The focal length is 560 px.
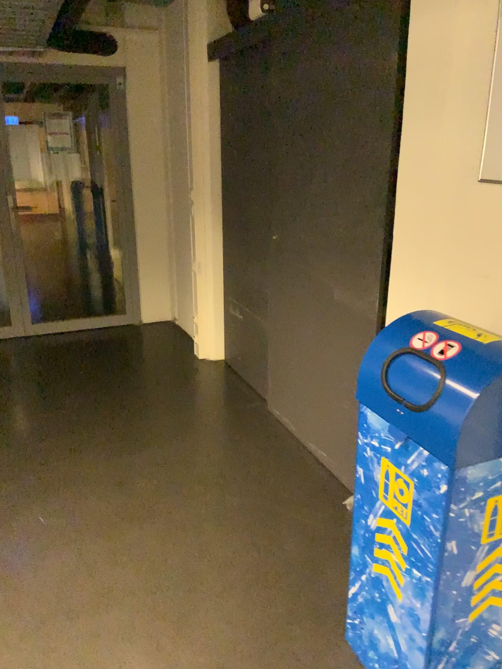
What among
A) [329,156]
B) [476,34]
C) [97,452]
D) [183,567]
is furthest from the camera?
[97,452]

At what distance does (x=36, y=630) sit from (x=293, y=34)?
8.49 ft

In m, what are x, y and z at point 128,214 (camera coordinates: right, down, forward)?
(-1.04, -0.96, 4.73)

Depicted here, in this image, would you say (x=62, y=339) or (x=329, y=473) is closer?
(x=329, y=473)

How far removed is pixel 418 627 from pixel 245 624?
66 centimetres

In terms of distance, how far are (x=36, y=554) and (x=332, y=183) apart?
6.29 ft

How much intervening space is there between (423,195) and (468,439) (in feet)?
2.91

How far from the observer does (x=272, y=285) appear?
3.13m

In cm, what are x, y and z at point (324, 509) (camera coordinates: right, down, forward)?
(32, 80, 243)

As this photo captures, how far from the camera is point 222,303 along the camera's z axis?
4062 mm

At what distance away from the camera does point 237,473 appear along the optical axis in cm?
270

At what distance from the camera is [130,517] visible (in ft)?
7.80

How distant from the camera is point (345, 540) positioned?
7.29 ft

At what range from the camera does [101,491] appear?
256 centimetres

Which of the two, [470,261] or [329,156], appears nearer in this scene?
[470,261]

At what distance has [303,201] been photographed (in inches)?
104

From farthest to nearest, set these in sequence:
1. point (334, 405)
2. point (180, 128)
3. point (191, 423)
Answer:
point (180, 128) > point (191, 423) > point (334, 405)

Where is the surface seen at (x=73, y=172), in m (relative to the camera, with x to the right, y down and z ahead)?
(-1.44, -1.26, 4.52)

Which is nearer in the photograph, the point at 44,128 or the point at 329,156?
the point at 329,156

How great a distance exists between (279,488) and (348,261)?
1084 millimetres

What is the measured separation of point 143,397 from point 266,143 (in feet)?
5.62

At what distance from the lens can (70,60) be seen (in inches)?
161

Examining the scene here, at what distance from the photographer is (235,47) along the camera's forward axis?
319 cm
